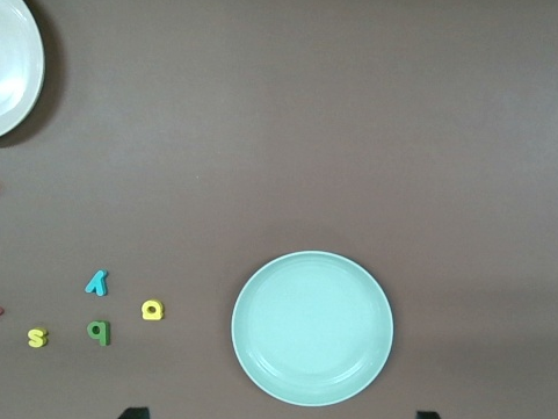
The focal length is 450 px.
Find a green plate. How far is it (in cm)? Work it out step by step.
Location: (311, 324)
Endpoints: (232, 328), (392, 328)
Span in pixels = 392 - 232 = 160 px
Real span ≈ 19.8 cm
Distance = focal length × real span / span in pixels = 450 × 19.8 / 160 = 55.7 cm
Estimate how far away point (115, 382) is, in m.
0.59
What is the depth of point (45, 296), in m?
0.58
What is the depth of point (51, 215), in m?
0.56
